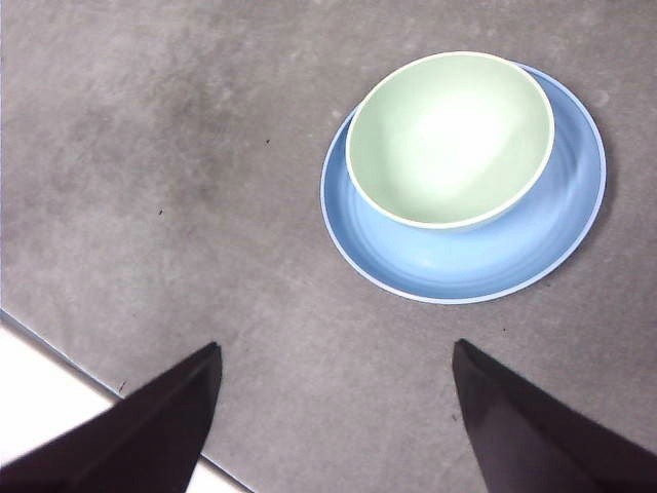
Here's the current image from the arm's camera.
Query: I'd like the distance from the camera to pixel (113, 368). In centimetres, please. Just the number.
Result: 39.7
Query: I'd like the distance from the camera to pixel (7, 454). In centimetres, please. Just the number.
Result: 39.8
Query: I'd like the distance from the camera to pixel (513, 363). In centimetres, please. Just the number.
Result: 30.6
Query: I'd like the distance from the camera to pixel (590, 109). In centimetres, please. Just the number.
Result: 35.4
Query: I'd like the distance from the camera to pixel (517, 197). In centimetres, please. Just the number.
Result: 29.6
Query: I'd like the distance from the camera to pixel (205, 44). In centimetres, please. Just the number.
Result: 50.7
